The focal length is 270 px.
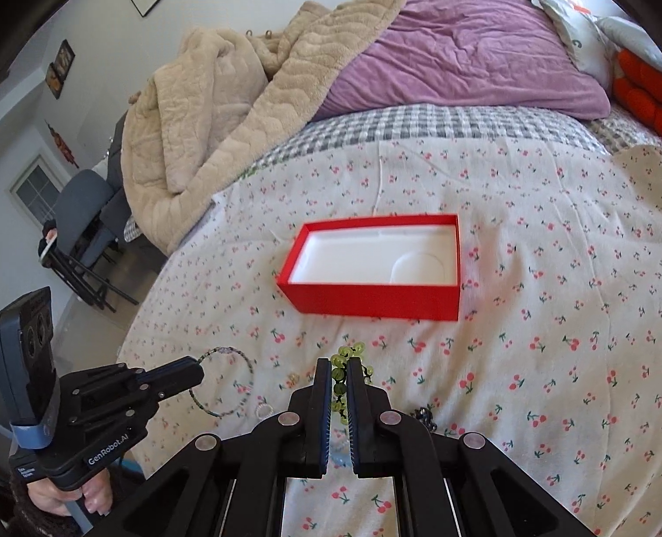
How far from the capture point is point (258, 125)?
0.619m

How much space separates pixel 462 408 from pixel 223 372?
0.864 feet

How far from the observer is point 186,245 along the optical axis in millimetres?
550

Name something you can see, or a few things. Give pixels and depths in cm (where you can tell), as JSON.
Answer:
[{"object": "chair", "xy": [79, 234]}, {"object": "beige quilted blanket", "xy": [216, 103], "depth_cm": 68.4}, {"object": "purple pillow", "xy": [461, 50]}, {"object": "small clear ring", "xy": [263, 410]}, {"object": "yellow-green beaded bracelet", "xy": [349, 354]}]

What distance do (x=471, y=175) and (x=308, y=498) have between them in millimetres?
440

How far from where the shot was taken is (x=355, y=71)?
527 millimetres

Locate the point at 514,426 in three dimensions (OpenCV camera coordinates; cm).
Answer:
(14.6, 12.1, 14.9)

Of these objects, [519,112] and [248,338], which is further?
[519,112]

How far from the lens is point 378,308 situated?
0.252 metres

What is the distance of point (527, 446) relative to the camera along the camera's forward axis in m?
0.133

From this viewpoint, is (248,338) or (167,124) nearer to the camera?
(248,338)

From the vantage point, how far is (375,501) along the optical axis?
15.2 cm

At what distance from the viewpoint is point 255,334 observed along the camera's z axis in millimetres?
307

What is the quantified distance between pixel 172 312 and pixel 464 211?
49.7 cm

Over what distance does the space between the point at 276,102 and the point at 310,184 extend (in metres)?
0.355

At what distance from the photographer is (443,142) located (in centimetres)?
36.8

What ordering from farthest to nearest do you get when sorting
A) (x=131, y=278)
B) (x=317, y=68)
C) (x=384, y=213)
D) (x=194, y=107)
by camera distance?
(x=131, y=278) > (x=194, y=107) > (x=317, y=68) > (x=384, y=213)

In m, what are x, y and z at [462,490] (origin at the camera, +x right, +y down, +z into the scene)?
(0.032, 0.053, 0.043)
